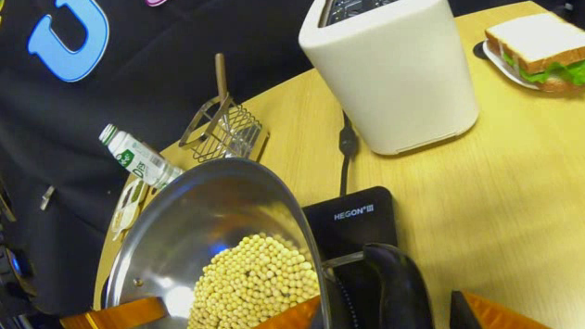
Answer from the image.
Query: From this vantage point, how far off is pixel x=557, y=185?
Options: 89 mm | 49 mm | 302 mm | 164 mm
Result: 164 mm
Query: depth check: pixel x=449, y=53 vs pixel x=143, y=178, which is farther
Options: pixel x=449, y=53 | pixel x=143, y=178
Result: pixel x=143, y=178
Query: Pixel x=303, y=161 is it farther from camera than pixel x=182, y=88?
Options: No | Yes
Result: No
Query: What's the distance from my viewpoint to pixel x=441, y=126?
Options: 126 mm | 244 mm
Result: 244 mm
Query: Say the depth of pixel x=226, y=97.
Options: 432 mm | 204 mm
Result: 432 mm
